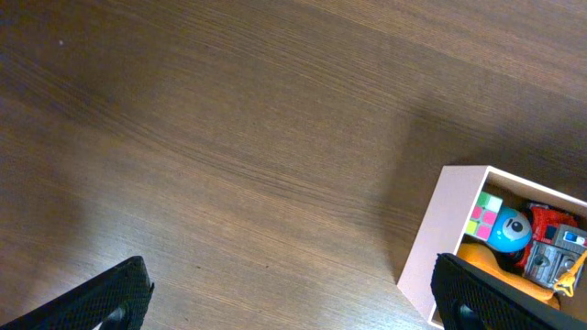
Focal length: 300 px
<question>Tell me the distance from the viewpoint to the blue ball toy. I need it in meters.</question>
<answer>The distance from the camera to the blue ball toy is 0.369 m.</answer>
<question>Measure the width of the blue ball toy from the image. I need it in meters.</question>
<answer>The blue ball toy is roughly 0.047 m across.</answer>
